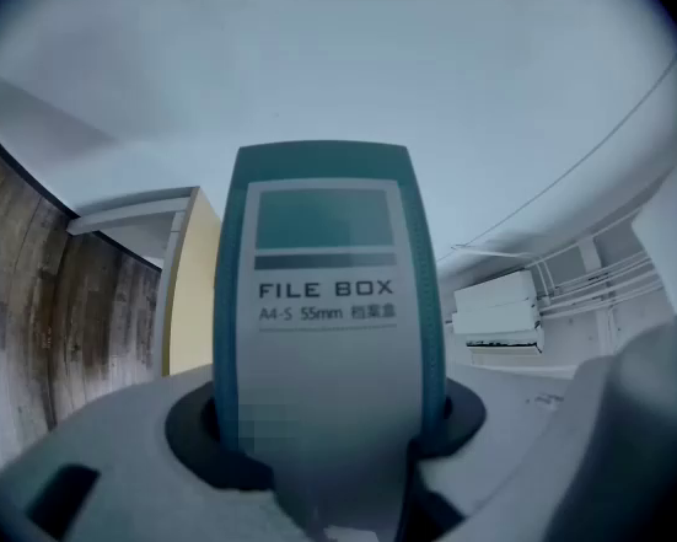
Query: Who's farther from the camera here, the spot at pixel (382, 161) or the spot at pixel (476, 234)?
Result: The spot at pixel (476, 234)
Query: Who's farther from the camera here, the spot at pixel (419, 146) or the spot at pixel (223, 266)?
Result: The spot at pixel (419, 146)
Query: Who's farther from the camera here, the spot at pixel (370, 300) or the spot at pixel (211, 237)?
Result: The spot at pixel (211, 237)
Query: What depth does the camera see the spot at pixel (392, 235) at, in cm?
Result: 7.4 cm
